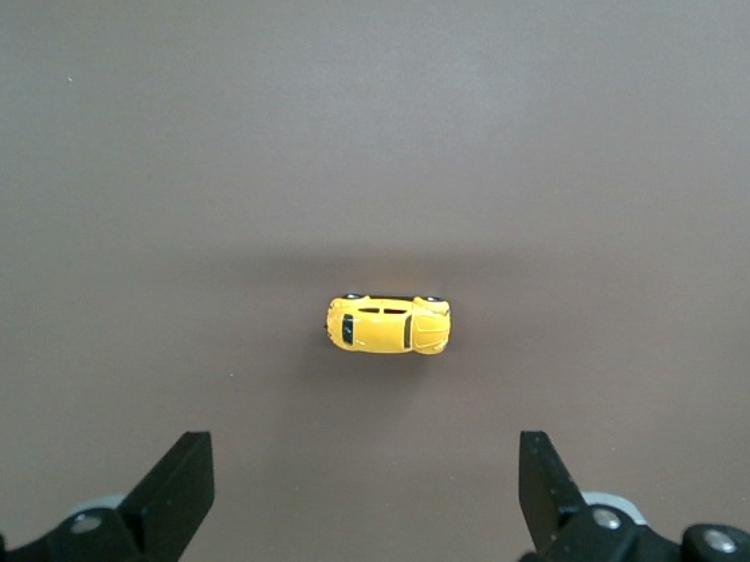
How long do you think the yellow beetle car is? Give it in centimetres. about 10.3 centimeters
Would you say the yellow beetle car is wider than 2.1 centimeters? yes
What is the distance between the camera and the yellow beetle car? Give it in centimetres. about 42.3 centimeters
